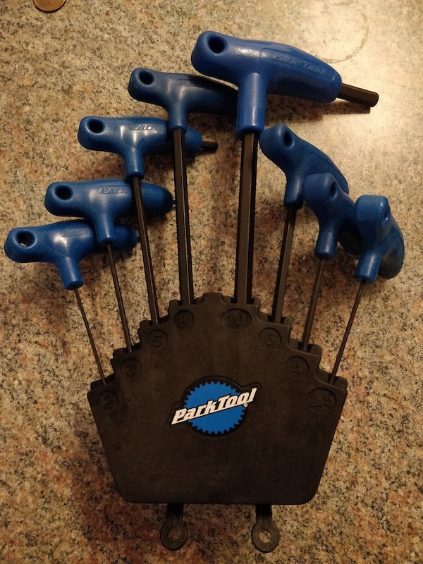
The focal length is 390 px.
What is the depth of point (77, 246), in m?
0.26
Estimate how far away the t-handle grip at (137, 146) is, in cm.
28.2
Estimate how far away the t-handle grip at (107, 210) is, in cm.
27.2
